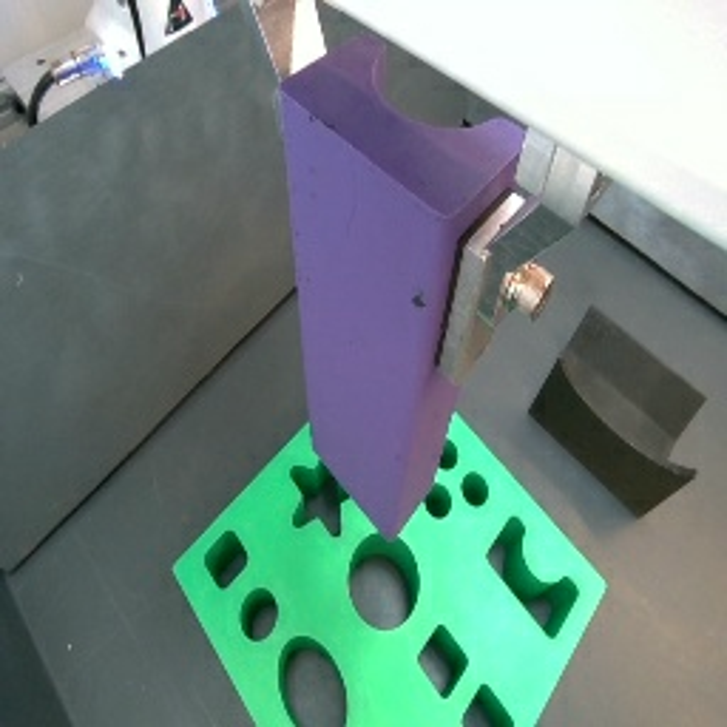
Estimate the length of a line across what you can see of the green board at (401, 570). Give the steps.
Physical size ≈ 30.8 cm
Edge pixels: (174, 570), (594, 570)
Size in the image = 594 − 174 = 420 px
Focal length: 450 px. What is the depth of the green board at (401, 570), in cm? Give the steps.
Distance from the camera = focal length × physical size ÷ size in the image = 450 × 30.8 ÷ 420 = 33.0 cm
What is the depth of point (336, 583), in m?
0.319
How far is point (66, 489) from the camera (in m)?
0.373
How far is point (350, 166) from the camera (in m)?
0.118
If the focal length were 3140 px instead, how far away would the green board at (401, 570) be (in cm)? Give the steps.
Distance from the camera = focal length × physical size ÷ size in the image = 3140 × 30.8 ÷ 420 = 230.3 cm
